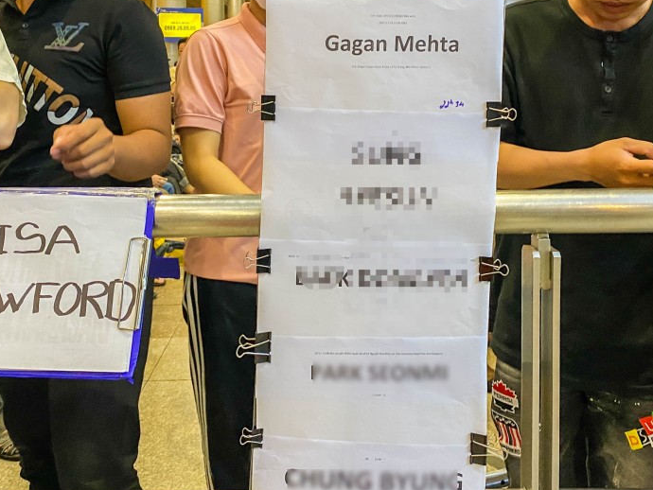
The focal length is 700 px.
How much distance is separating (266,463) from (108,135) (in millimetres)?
618

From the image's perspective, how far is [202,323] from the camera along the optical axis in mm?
1534

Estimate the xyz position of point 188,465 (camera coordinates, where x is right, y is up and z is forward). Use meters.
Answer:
(-0.51, -0.82, 2.58)

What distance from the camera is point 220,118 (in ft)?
4.78

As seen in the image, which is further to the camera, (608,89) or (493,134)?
(608,89)

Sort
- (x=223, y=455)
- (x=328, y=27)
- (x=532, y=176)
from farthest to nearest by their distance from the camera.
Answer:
1. (x=223, y=455)
2. (x=532, y=176)
3. (x=328, y=27)

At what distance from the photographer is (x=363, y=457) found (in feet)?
2.96

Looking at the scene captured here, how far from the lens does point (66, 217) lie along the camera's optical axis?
92 cm

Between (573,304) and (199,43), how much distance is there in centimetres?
92

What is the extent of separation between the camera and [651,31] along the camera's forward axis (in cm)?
120

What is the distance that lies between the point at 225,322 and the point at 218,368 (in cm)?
12

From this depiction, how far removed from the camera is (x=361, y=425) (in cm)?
90

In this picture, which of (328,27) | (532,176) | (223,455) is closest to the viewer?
(328,27)

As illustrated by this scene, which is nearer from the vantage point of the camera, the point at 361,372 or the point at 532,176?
the point at 361,372

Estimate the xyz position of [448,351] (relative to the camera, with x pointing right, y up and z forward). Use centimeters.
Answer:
(15, -13, 87)

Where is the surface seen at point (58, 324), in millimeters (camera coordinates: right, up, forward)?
(-333, -100, 875)

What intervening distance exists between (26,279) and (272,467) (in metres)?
0.40

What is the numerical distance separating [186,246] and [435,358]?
80 cm

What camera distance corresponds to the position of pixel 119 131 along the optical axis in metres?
1.43

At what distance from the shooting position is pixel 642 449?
1248 mm

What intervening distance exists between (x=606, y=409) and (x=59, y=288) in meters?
0.97

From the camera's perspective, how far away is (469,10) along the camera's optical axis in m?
0.81

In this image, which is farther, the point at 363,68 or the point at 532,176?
the point at 532,176
